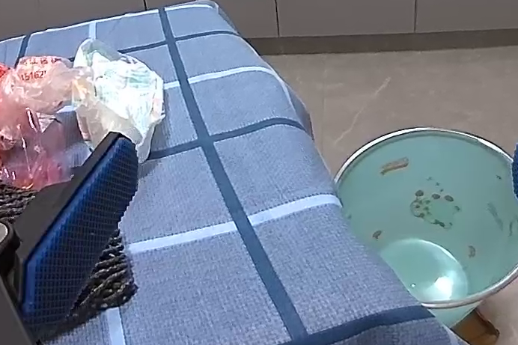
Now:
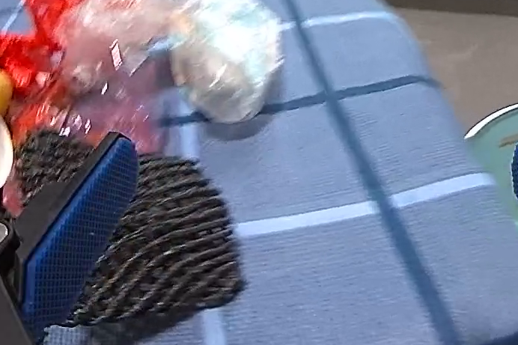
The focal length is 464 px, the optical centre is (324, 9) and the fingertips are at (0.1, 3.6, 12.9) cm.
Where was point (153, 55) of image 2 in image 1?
[61, 116]
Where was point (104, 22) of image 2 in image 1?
[20, 91]
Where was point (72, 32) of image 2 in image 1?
out of view
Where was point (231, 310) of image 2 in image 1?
[126, 308]
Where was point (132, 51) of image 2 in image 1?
[42, 114]
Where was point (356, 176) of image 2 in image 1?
[221, 202]
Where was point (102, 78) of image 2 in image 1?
[21, 138]
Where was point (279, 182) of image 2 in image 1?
[161, 210]
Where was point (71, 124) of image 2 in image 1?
[2, 174]
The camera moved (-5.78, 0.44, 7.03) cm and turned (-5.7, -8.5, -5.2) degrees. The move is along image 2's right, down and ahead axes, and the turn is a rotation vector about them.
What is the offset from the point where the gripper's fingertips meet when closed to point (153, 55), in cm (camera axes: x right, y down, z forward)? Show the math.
Match in image 1: (61, 116)
Lens distortion: too large to triangulate
Depth ≈ 32.9 cm
Right of the camera ≈ -12.8 cm
Down from the camera ≈ 3.4 cm
From the fingertips = (right, down, depth) - fingertips = (-12.8, 3.4, 32.9) - (0.1, 3.6, 12.9) = (-12.9, -0.2, 20.0) cm
Between the fingers? no
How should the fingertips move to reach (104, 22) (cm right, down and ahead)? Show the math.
Match in image 1: (20, 91)
Lens distortion: too large to triangulate
Depth ≈ 30.5 cm
Right of the camera ≈ -15.7 cm
Down from the camera ≈ 0.9 cm
From the fingertips = (right, down, depth) - fingertips = (-15.7, 0.9, 30.5) - (0.1, 3.6, 12.9) = (-15.8, -2.7, 17.6) cm
Between the fingers? no
